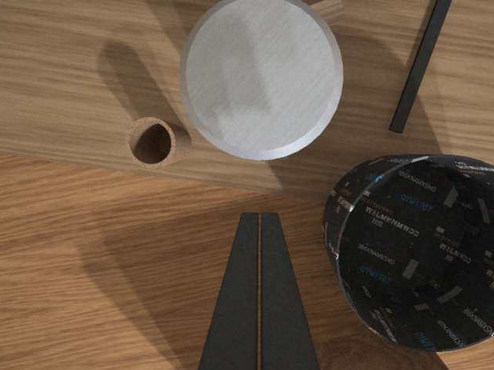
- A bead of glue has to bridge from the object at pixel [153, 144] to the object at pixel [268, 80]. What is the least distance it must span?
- 3 cm
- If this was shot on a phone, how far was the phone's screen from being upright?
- 82 deg
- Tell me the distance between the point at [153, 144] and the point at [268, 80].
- 14 cm
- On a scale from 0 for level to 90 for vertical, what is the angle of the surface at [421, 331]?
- 89 deg
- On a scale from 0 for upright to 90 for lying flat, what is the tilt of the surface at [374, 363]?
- 0 deg
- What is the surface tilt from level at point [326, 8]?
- 0 deg
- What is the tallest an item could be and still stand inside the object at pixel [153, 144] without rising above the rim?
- 5 cm
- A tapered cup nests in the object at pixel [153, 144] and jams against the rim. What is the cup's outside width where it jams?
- 3 cm
